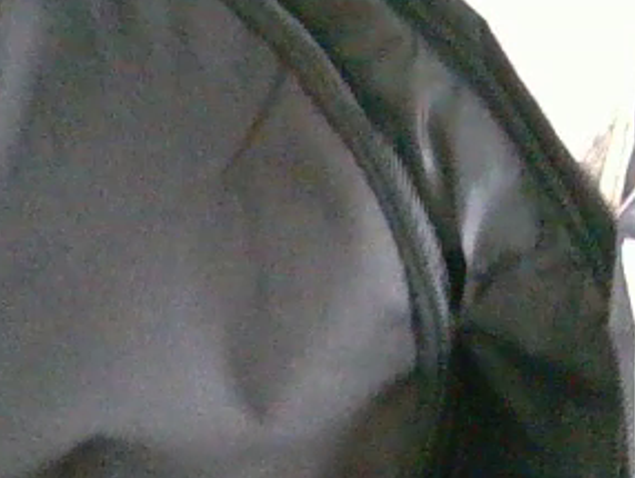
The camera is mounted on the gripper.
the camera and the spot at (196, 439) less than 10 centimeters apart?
No
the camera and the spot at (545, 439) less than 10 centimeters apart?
No
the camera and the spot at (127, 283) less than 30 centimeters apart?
Yes
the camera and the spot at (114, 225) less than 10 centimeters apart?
No
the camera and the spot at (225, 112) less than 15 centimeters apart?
No
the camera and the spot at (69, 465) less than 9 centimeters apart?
No
